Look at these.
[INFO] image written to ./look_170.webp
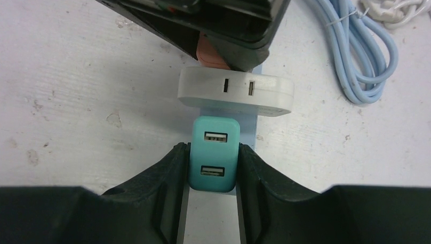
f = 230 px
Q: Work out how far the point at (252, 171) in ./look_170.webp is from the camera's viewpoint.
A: 98 mm
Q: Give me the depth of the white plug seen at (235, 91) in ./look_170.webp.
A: 123 mm
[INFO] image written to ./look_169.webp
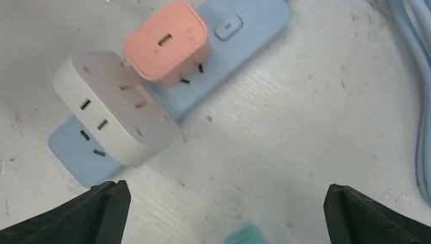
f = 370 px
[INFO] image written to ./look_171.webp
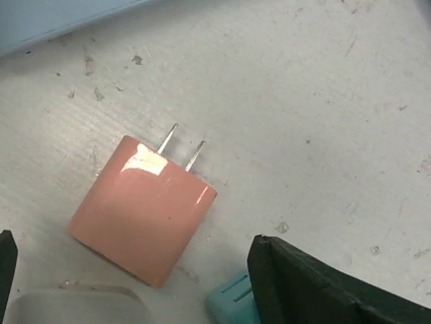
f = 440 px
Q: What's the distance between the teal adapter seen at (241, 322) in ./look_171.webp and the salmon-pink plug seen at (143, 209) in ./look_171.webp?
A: 51 mm
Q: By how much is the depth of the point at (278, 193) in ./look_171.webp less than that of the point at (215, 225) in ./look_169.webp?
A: 64 mm
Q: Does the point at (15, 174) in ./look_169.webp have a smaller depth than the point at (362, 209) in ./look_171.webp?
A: No
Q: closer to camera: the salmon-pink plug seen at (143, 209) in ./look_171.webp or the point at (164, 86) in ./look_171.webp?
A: The salmon-pink plug seen at (143, 209) in ./look_171.webp
